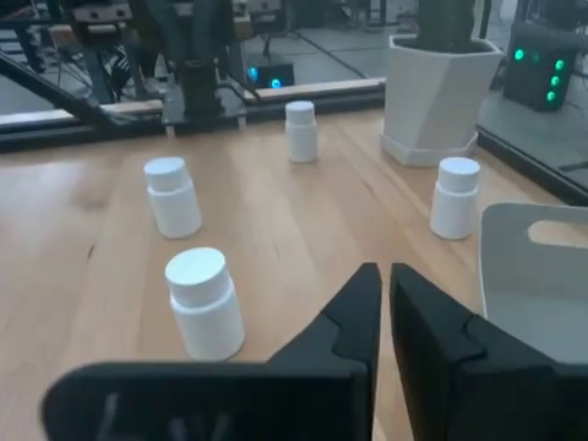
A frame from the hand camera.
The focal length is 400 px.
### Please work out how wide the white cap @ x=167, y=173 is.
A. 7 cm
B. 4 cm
B. 4 cm

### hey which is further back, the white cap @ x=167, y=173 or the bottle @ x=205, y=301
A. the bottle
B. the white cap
B. the white cap

